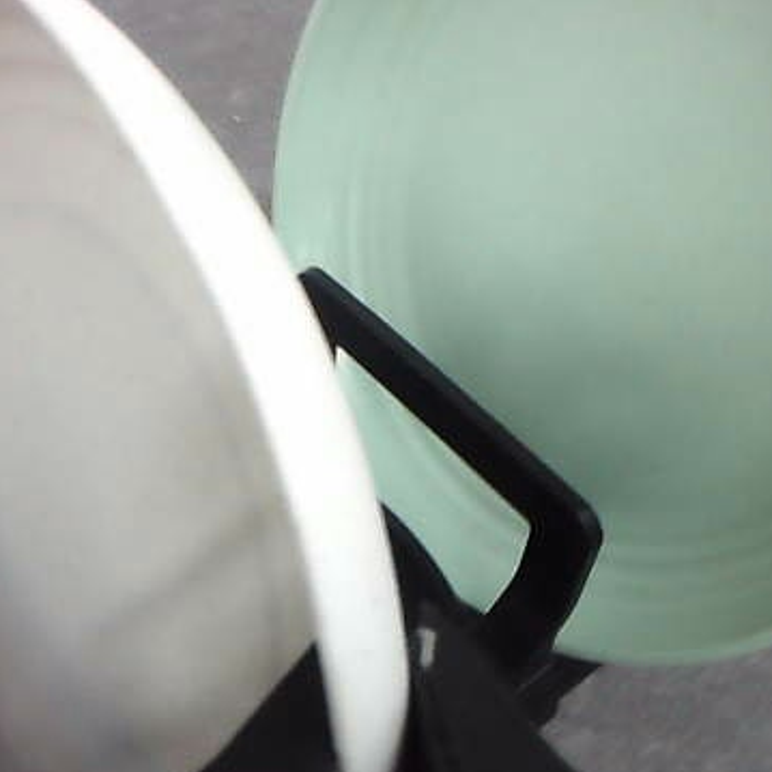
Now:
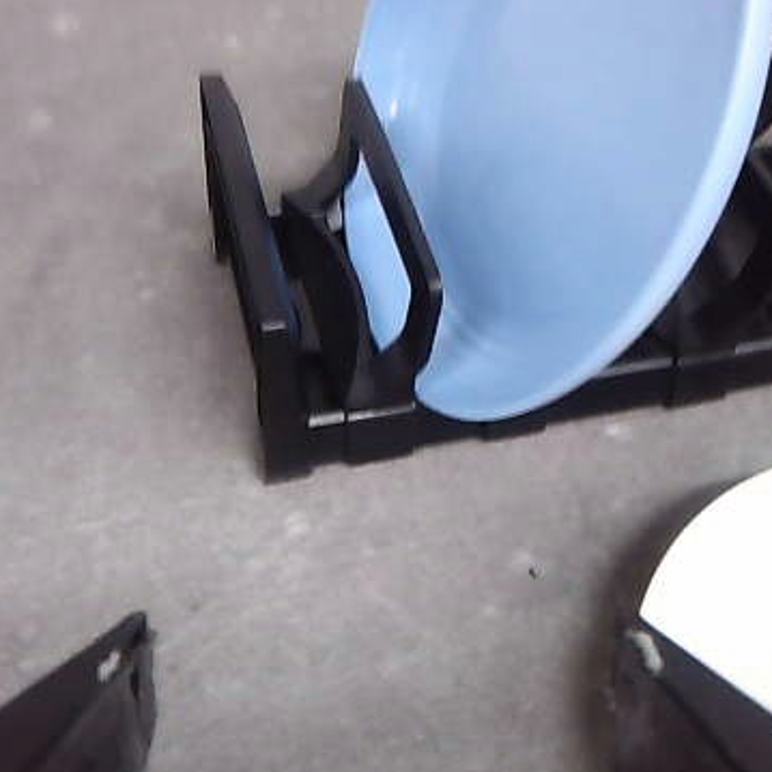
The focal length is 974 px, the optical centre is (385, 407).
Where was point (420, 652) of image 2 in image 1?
out of view
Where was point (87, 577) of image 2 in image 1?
out of view
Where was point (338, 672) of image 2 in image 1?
out of view
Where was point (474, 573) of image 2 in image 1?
out of view
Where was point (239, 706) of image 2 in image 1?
out of view
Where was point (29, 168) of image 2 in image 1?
out of view
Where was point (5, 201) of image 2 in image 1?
out of view
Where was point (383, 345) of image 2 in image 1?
out of view
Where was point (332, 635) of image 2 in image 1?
out of view
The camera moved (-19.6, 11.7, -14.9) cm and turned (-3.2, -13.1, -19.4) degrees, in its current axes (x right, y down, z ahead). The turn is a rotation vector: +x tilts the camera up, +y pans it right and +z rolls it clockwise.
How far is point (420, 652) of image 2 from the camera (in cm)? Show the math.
Match in image 1: out of view, so can't triangulate
Estimated depth ≈ 30.4 cm
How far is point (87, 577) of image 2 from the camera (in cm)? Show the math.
Match in image 1: out of view, so can't triangulate
Estimated depth ≈ 31.1 cm
